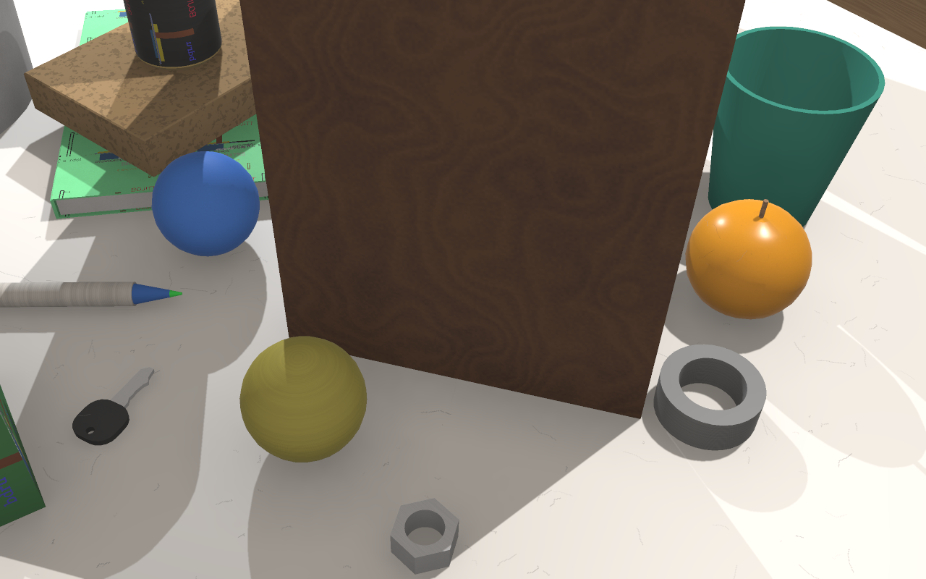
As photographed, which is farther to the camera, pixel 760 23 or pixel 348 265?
pixel 760 23

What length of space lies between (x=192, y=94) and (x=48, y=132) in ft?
0.363

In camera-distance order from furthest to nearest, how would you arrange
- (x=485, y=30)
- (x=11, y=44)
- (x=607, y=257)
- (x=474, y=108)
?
1. (x=11, y=44)
2. (x=607, y=257)
3. (x=474, y=108)
4. (x=485, y=30)

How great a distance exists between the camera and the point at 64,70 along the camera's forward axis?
0.594 m

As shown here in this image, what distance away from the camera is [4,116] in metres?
0.614

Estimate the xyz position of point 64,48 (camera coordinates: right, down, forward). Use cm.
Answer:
(-28.3, -17.1, 68.9)

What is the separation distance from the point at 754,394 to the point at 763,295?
55 mm

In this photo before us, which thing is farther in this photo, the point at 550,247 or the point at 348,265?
the point at 348,265

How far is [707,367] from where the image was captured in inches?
18.70

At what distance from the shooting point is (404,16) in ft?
1.146

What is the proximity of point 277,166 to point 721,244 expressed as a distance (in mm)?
221

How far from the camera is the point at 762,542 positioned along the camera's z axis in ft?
1.380

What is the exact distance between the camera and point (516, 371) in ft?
1.530

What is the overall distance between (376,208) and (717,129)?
0.741ft

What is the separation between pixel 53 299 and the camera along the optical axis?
0.501m

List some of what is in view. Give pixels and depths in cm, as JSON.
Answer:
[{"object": "key", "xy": [109, 412], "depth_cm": 45.7}]

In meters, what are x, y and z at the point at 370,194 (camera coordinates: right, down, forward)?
(-0.039, -0.040, 0.412)

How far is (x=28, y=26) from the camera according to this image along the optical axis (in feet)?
2.325
